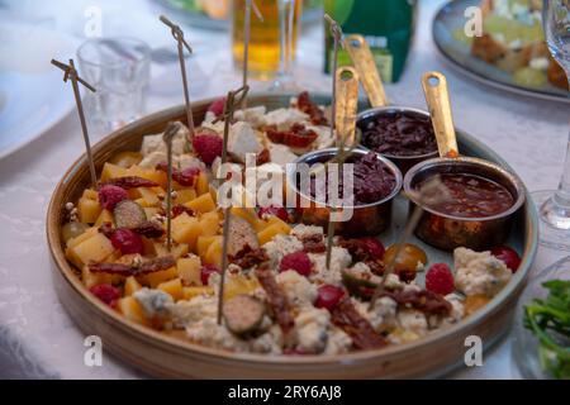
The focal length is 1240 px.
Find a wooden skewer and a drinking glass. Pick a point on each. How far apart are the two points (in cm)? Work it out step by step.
Wooden skewer: pixel (332, 123), depth ≈ 93.5 cm
Drinking glass: pixel (114, 80), depth ≈ 100.5 cm
Offset in the image plane ≈ 17.8 cm
Depth offset = 100.5 - 93.5 = 7.0 cm
Distance = √(offset in the image plane² + depth offset²) = √(17.8² + 7.0²) = 19.1 cm
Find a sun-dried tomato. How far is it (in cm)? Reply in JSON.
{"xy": [134, 268], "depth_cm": 77.4}
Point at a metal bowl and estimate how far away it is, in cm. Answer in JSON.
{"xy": [459, 225], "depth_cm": 82.1}
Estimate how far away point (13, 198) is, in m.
0.91
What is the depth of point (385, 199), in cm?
84.5
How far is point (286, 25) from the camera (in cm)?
105.8
